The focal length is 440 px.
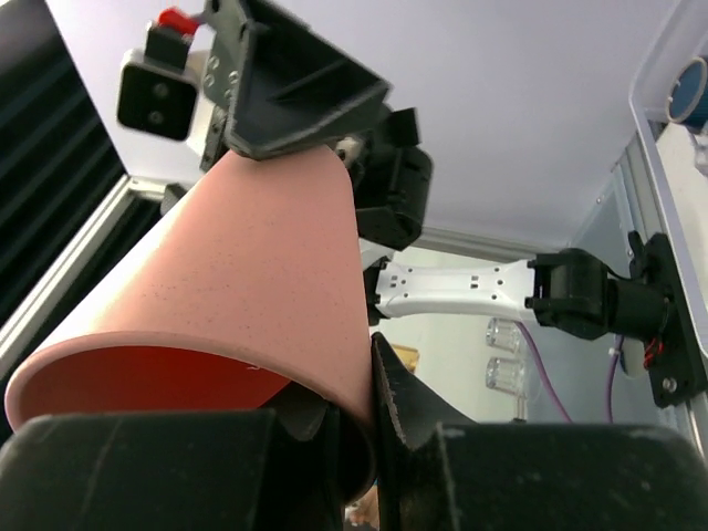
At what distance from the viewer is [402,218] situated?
33.4 cm

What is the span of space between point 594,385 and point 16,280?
2.781 m

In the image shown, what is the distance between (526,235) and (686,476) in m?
0.861

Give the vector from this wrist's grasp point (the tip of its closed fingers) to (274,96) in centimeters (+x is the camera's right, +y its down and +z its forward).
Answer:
(-3.3, -8.6, 1.9)

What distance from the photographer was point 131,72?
0.240m

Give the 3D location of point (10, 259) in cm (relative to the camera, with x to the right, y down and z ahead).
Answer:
(-183.7, -6.8, 224.0)

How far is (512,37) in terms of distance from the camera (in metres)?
0.553

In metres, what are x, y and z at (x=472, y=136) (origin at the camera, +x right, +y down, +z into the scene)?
(0.174, -0.215, 0.686)

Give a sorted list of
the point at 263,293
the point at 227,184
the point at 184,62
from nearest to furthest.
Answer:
the point at 263,293
the point at 227,184
the point at 184,62

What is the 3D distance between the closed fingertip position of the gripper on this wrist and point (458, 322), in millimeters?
2752

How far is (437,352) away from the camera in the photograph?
270.3cm

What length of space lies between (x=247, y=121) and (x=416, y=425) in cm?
12.2

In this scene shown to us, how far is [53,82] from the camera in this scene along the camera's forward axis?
2279 millimetres

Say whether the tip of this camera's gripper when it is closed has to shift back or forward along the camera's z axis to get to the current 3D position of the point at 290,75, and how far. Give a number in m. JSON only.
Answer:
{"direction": "forward", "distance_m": 0.039}

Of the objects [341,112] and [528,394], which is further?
[528,394]

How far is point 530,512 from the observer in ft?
0.096

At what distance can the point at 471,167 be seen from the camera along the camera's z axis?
0.734 meters

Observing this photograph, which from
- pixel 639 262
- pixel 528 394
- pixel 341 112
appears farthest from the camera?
pixel 528 394

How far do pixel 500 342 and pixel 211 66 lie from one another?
0.824 metres

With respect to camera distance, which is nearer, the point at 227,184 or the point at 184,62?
the point at 227,184

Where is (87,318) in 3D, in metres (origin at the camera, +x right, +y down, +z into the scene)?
(-0.054, 0.009, 0.084)

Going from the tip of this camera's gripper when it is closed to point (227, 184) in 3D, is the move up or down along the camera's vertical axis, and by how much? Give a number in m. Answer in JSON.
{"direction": "up", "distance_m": 0.044}

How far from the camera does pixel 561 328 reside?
0.469 meters

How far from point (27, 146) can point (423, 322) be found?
7.862 feet

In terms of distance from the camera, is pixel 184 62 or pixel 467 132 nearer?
pixel 184 62

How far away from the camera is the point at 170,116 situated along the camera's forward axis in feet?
0.854

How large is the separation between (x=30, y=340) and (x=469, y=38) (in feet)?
2.865
